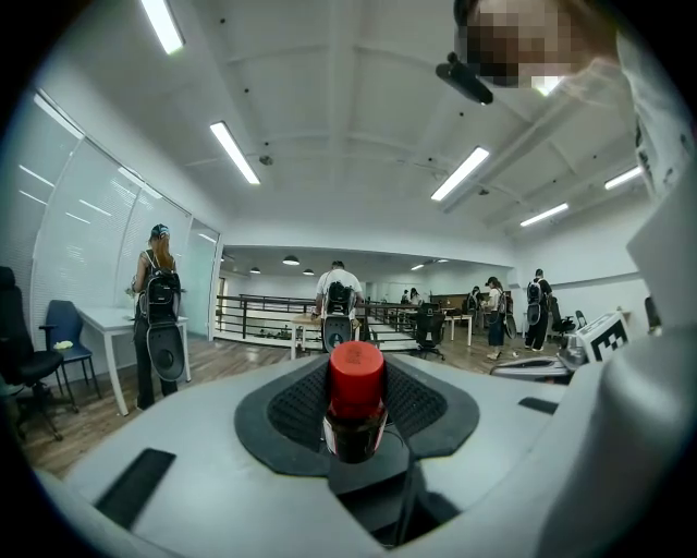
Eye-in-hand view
<question>Between the surface at [437, 359] and the surface at [488, 191], which is further from where the shot was taken?</question>
<answer>The surface at [437, 359].</answer>
<question>Verify: the surface at [486, 217] has smaller depth from the camera than the surface at [425, 187].</question>
<answer>Nope.</answer>
<question>What's the as-the-crow-flies distance from the surface at [440, 336] to the surface at [223, 190] in m?</question>
<answer>~5.32 metres.</answer>
<question>I need to know which of the surface at [440, 336] and the surface at [304, 216] is farther from the camera.</question>
<answer>The surface at [304, 216].</answer>
<question>I want to know how far the surface at [425, 187] is from the surface at [304, 216]. Use m.</question>
<answer>~2.85 metres.</answer>
<question>What distance is the surface at [223, 190] from the camera at in m?</question>
<answer>~2.79 metres.</answer>
